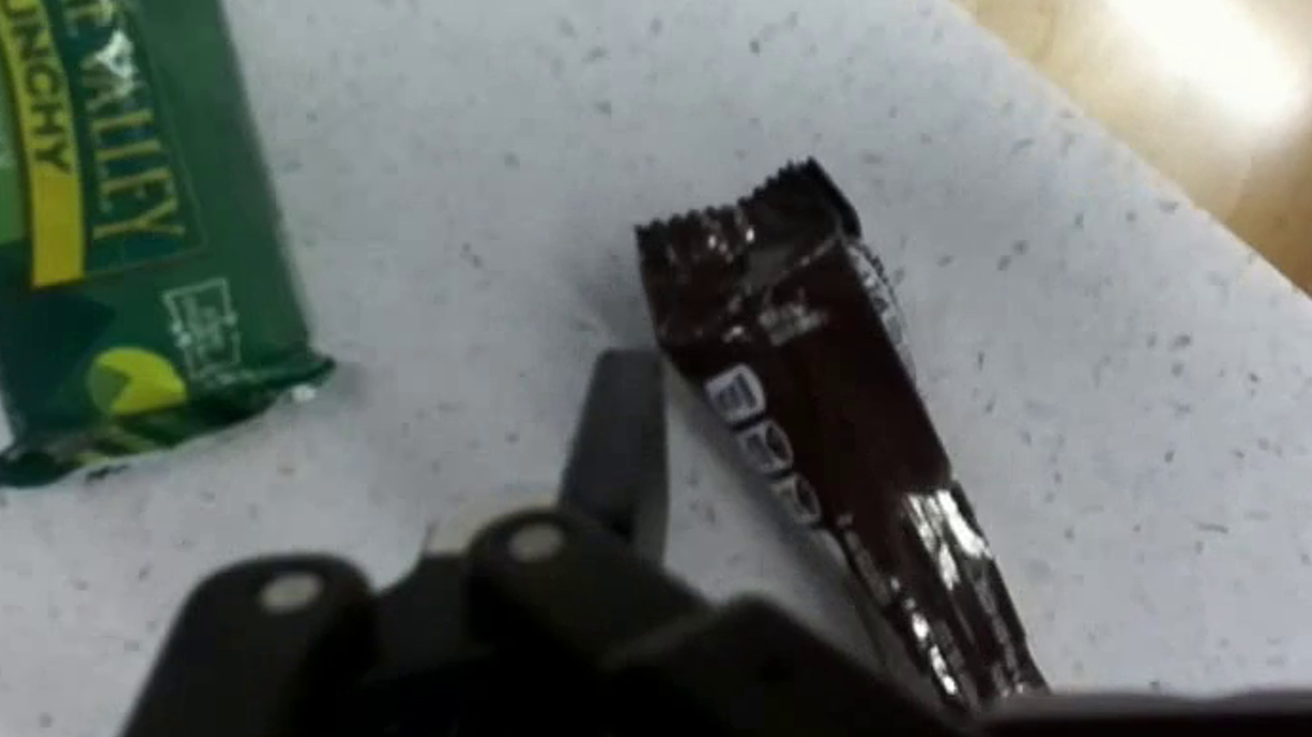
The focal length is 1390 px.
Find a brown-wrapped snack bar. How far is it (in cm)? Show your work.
Position in the image: (846, 419)
Opposite edges: (727, 202), (922, 678)
Size in the image = sqrt((922 - 727)^2 + (678 - 202)^2) = 514 px
Actual size: about 7.2 cm
Distance = focal length * actual size / size in the image = 1390 * 7.2 / 514 = 19.5 cm
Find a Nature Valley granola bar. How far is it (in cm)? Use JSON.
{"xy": [59, 46], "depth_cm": 18.9}
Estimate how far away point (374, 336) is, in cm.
22.0
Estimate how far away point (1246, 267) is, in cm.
21.6
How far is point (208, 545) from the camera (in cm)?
22.5
